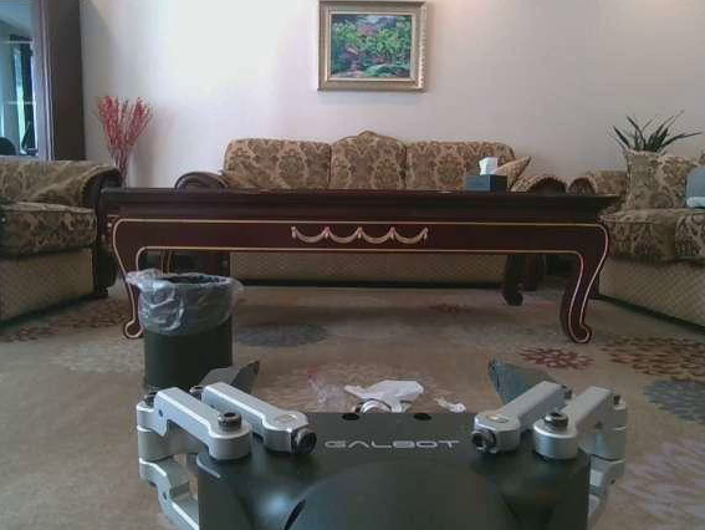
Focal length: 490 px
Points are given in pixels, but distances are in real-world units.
> Please determine how far apart point (616, 61) and point (266, 44) are. Tell me briefly.
Roughly 8.5 feet.
> Need the camera-distance difference: point (266, 44) minus point (504, 305). Tell me briefly.
4.2 feet, approximately.
> Determine whether point (203, 245) is positioned at a distance of less than 13 feet from the camera.
yes
